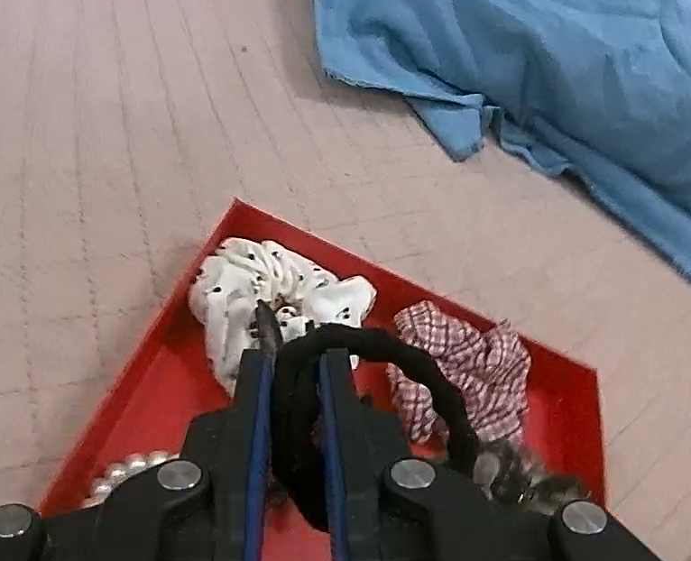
3D distance between the spot at (194, 309) and the spot at (427, 13): 39.9 centimetres
the spot at (341, 68) distance to camera: 44.5 centimetres
more remote of the spot at (194, 309) and the spot at (113, 21): The spot at (113, 21)
Euclidean distance the spot at (202, 188) to the spot at (113, 21): 22.0 centimetres
